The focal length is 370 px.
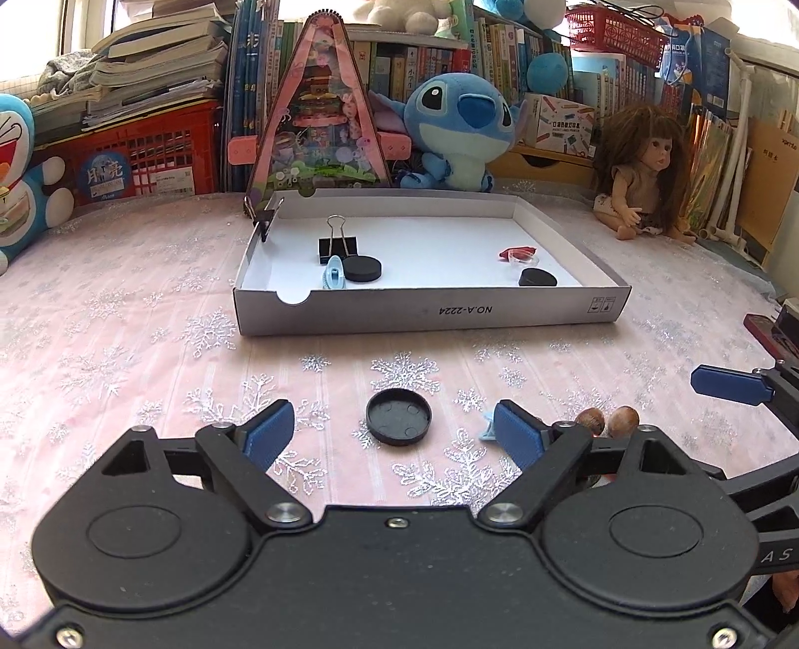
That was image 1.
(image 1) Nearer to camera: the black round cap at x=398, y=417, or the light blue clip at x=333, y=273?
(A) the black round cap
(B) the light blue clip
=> A
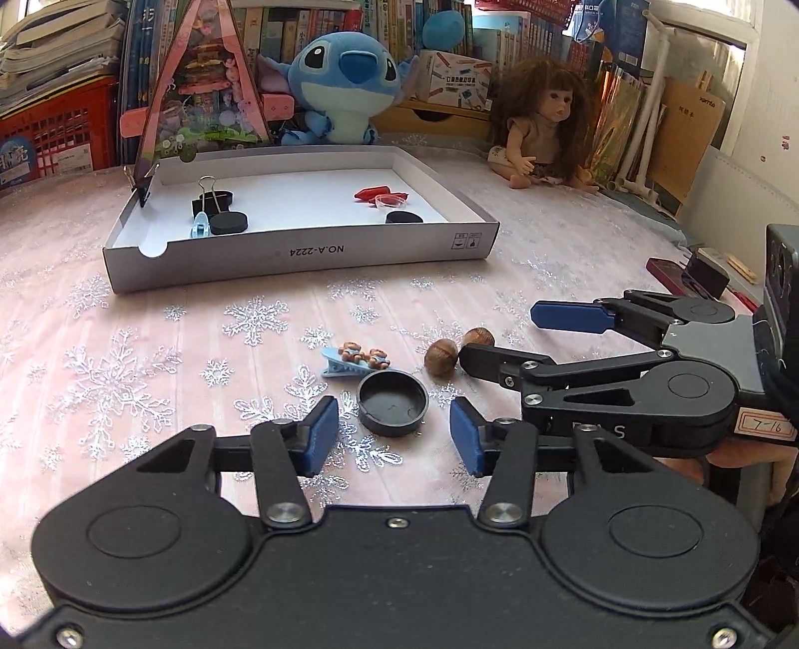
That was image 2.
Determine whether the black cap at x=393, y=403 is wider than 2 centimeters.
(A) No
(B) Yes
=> B
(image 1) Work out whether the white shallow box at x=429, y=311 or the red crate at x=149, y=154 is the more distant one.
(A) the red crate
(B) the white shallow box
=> A
